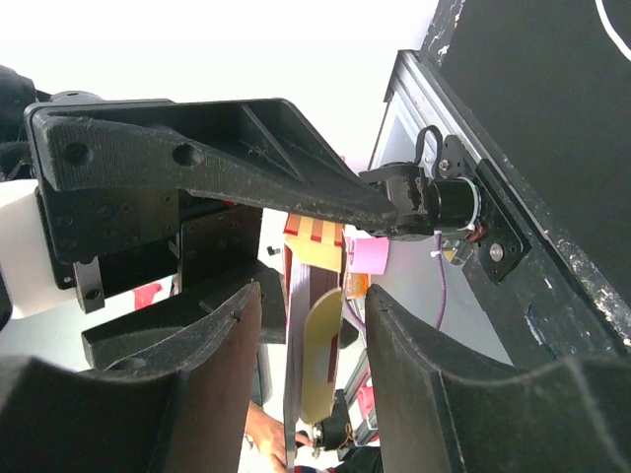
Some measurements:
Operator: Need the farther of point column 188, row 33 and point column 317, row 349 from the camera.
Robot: Point column 188, row 33
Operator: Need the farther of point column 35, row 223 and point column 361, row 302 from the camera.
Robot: Point column 361, row 302
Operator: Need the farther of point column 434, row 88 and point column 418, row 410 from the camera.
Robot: Point column 434, row 88
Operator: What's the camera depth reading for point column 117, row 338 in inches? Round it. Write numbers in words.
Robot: Seven inches
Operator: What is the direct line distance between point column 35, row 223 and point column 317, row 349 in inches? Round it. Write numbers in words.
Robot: Five inches
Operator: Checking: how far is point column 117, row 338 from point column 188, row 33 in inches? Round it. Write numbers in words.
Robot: Twenty-one inches
